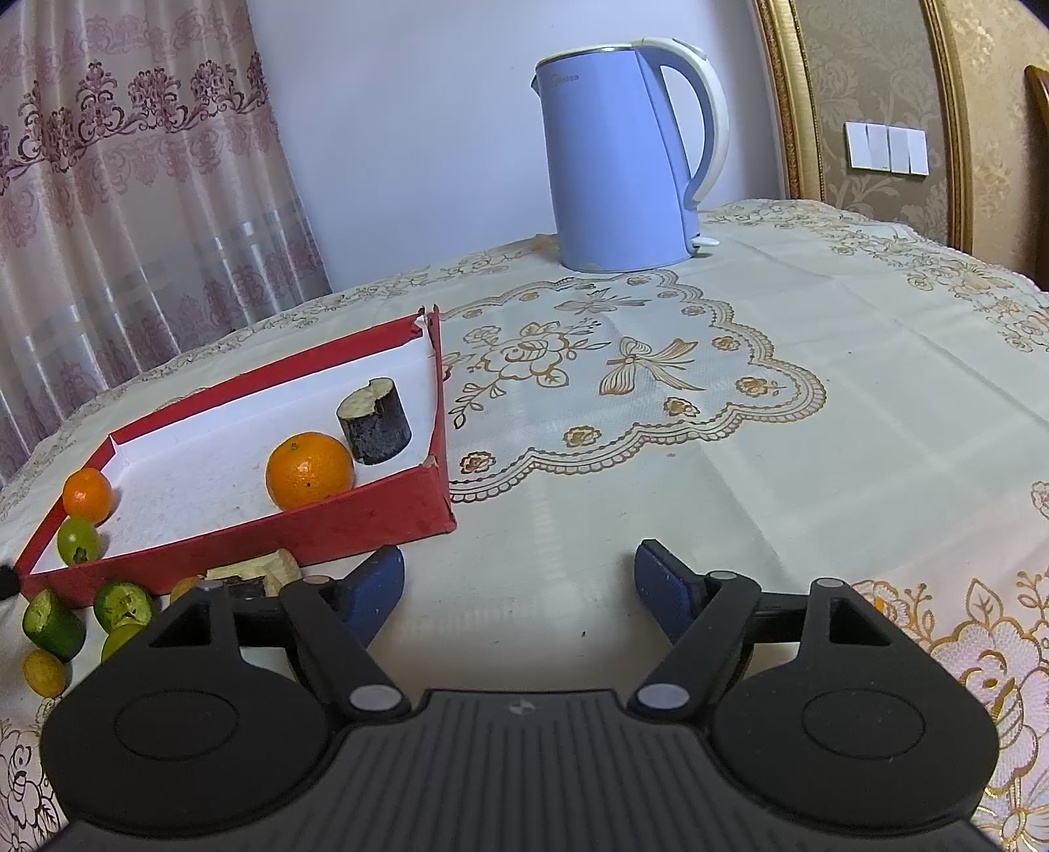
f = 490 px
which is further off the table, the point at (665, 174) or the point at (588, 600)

the point at (665, 174)

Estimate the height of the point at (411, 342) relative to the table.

approximately 18 mm

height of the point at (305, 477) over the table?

approximately 27 mm

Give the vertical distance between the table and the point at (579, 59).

approximately 210 mm

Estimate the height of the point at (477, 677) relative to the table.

approximately 0 mm

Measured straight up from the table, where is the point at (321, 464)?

approximately 28 mm

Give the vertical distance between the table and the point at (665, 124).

approximately 135 mm

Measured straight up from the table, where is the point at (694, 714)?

approximately 71 mm

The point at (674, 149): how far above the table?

approximately 109 mm

